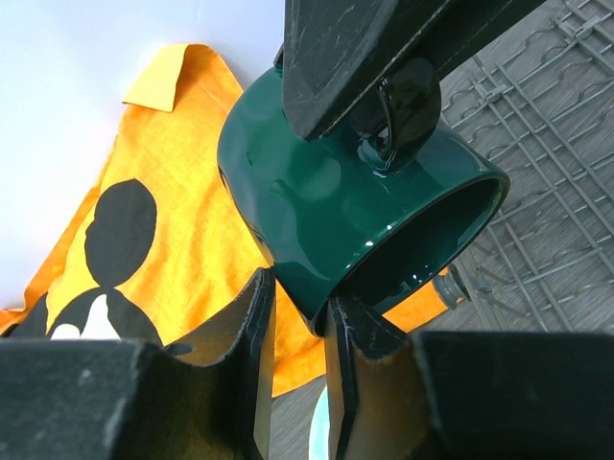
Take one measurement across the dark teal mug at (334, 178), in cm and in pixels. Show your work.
Actual size ≈ 11.4 cm
Opposite edges: (246, 91), (433, 277)
Size in pixels = √((433 − 246)² + (277 − 91)²) = 264 px
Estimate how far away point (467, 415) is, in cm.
3.0
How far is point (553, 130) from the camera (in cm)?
31.8
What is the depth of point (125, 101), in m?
0.47
